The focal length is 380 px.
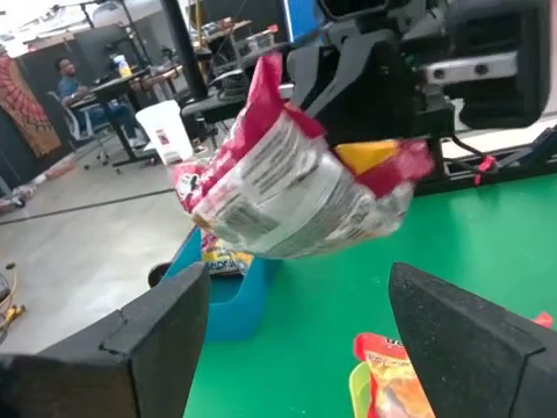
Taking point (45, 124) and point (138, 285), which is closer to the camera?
point (138, 285)

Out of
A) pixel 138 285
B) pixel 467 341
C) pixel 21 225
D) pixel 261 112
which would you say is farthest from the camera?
pixel 21 225

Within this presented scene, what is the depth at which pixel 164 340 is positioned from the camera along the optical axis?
7.1 centimetres

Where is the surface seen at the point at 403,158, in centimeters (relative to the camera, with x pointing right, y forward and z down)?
(5.5, 16.8, -2.2)

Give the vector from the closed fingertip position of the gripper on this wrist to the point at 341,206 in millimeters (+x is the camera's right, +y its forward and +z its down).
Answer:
(22, 61, -21)

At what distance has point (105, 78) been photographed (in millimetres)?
3933

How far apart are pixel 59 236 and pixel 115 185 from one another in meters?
0.940

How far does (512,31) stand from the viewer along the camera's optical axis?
171mm

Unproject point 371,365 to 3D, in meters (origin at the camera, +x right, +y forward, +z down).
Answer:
(0.062, 0.252, 0.104)

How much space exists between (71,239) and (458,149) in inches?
128.92

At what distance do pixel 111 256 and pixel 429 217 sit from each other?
258.3 centimetres

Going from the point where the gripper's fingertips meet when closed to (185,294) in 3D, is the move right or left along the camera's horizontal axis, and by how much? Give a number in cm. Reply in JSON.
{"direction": "left", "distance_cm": 2.7}

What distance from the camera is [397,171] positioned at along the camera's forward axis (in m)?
0.169

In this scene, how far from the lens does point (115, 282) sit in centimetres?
234.3

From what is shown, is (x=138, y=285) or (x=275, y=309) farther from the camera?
(x=138, y=285)

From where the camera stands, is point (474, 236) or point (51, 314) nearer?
point (474, 236)

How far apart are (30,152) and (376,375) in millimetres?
5982

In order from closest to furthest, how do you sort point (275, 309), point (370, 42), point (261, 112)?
point (261, 112) → point (370, 42) → point (275, 309)

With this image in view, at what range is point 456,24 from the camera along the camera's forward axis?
182 millimetres

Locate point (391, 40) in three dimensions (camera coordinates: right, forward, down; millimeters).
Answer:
(56, 189, -84)

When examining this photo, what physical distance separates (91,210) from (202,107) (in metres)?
3.055

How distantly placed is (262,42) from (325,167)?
50.28 inches

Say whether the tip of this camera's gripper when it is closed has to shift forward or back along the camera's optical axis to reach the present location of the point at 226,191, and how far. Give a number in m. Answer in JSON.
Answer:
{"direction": "forward", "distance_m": 0.061}

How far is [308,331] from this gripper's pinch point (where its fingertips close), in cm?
33.6

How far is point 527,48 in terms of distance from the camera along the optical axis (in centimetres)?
16.3

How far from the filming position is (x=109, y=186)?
13.441 ft

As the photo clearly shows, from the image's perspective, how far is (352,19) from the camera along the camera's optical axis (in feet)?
0.743
